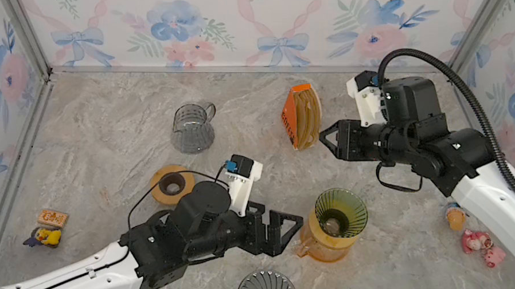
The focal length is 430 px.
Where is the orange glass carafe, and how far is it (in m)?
(315, 242), 0.840 m
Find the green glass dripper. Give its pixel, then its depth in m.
(340, 213), 0.849 m
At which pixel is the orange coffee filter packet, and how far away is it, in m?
(302, 114), 1.051 m
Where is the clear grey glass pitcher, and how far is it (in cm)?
(193, 130), 100.7 cm
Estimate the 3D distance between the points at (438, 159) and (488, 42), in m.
0.788
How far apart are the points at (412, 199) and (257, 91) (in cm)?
48.2
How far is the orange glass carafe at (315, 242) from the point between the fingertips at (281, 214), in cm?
14.8
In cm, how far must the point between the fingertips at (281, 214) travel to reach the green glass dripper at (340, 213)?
17.0
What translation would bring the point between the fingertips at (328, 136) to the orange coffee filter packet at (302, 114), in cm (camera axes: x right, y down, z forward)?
-0.1, -4.0, 26.1
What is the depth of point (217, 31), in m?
1.197
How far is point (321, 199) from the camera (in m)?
0.813
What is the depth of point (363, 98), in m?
0.711
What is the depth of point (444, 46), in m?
1.240
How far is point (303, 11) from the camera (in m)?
1.147
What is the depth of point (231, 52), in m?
1.247
